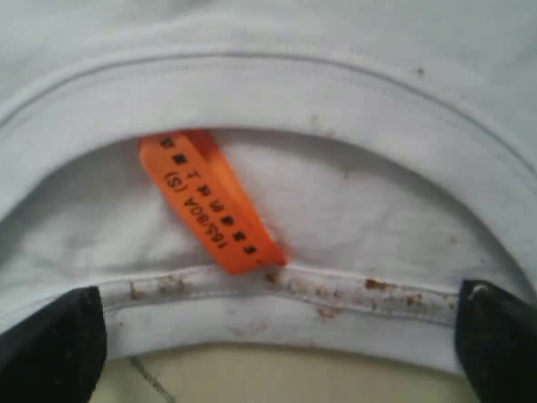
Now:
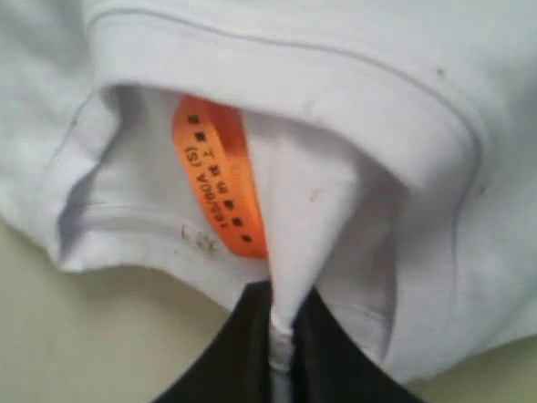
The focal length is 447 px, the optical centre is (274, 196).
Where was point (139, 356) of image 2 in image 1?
out of view
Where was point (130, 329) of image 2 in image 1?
out of view
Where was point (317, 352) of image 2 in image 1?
on the gripper
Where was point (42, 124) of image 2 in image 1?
out of view
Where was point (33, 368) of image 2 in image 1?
out of view
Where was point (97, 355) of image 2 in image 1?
out of view
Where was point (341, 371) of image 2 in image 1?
on the gripper
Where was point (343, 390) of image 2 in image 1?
on the gripper
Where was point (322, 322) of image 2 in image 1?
on the gripper
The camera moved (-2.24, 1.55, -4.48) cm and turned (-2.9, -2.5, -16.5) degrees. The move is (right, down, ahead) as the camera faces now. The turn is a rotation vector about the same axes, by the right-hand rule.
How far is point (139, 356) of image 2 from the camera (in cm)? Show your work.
Same point in image 1: out of view, so can't triangulate
Estimated depth ~ 21.8 cm
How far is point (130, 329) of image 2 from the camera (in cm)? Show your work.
Same point in image 1: out of view, so can't triangulate
Estimated depth ~ 21.5 cm
